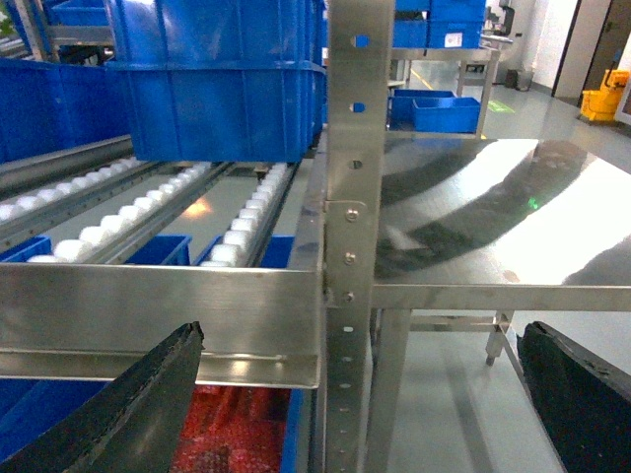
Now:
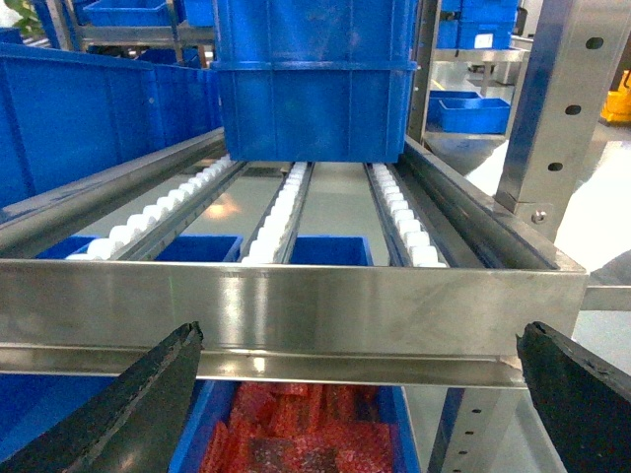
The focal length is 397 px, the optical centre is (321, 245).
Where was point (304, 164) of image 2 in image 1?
[207, 163]
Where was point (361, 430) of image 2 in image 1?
[261, 429]
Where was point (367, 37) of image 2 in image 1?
[257, 37]
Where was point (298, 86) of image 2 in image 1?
[194, 86]
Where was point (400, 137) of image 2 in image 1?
[300, 136]
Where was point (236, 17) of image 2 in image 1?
[127, 17]
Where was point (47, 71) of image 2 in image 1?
out of view
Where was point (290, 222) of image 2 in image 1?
[135, 221]
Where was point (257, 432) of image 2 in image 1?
hidden
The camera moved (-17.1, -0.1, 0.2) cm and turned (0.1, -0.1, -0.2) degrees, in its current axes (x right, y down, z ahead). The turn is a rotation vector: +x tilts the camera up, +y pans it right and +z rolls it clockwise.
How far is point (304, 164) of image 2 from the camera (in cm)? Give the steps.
Match in image 1: (207, 163)
Lens distortion: small
Corrected for the turn = (207, 163) rotated by (-0.1, 0.1, 0.2) degrees = (208, 163)
Disparity in x = 208 − 304 = -96 px
Pixels from centre = 208 − 321 = -113 px
Depth = (focal length × move right − pixels from centre × move ahead) / disparity = (397 × (-17.1) − (-113) × 0.2) / (-96) = (-6788.7 − (-22.6)) / (-96) = -6766.1 / (-96) = 70.5 cm
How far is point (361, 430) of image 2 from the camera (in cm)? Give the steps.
Match in image 1: (261, 429)
Lens distortion: small
Corrected for the turn = (261, 429) rotated by (-0.1, 0.1, 0.2) degrees = (261, 430)
Disparity in x = 261 − 361 = -100 px
Pixels from centre = 261 − 321 = -60 px
Depth = (focal length × move right − pixels from centre × move ahead) / disparity = (397 × (-17.1) − (-60) × 0.2) / (-100) = (-6788.7 − (-12)) / (-100) = -6776.7 / (-100) = 67.8 cm
